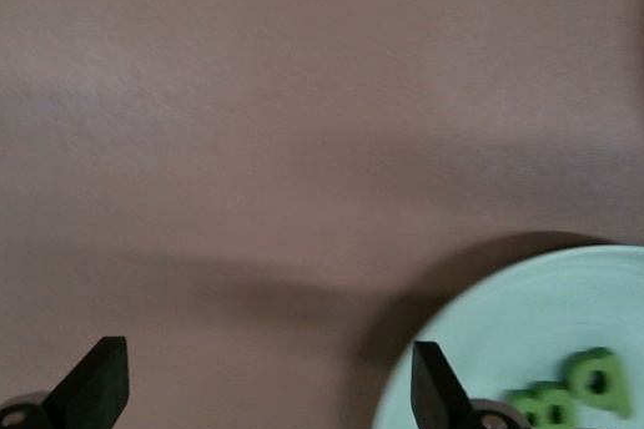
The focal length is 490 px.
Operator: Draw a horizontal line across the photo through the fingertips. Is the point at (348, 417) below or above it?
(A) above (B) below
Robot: B
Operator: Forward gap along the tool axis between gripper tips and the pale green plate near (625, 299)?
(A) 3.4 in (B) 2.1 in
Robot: B
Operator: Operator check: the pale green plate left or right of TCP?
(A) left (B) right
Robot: B
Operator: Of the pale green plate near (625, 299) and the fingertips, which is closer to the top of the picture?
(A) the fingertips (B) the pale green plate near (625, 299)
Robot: B
